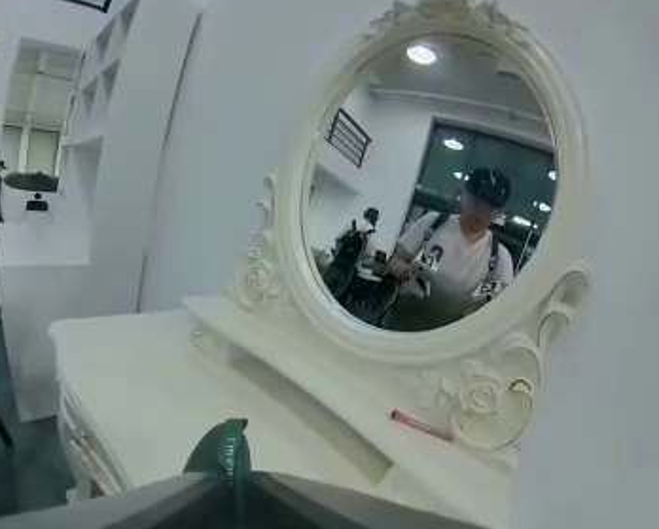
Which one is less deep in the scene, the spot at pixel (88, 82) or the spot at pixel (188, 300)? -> spot at pixel (188, 300)
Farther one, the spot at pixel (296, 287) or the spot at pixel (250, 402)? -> spot at pixel (296, 287)
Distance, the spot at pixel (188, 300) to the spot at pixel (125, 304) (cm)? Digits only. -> 71.5
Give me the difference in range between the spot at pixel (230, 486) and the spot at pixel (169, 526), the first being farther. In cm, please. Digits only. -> 3.3
